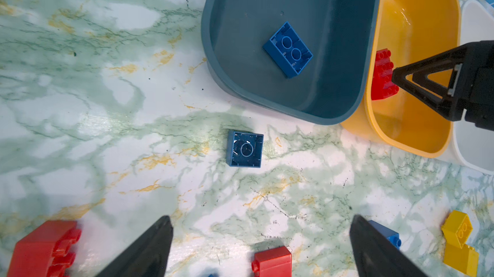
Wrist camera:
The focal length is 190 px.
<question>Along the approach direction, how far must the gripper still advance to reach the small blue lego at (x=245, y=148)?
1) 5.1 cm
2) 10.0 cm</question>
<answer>2</answer>
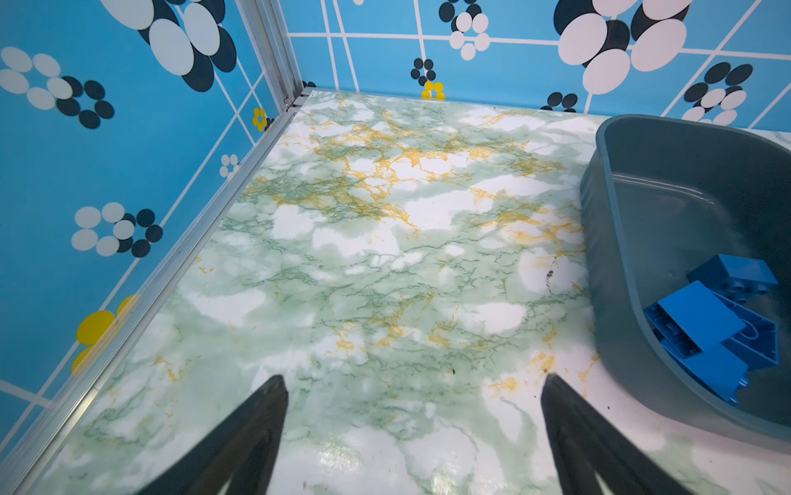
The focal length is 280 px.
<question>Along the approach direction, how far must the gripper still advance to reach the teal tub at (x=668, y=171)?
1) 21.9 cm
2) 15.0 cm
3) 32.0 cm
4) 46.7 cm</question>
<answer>1</answer>
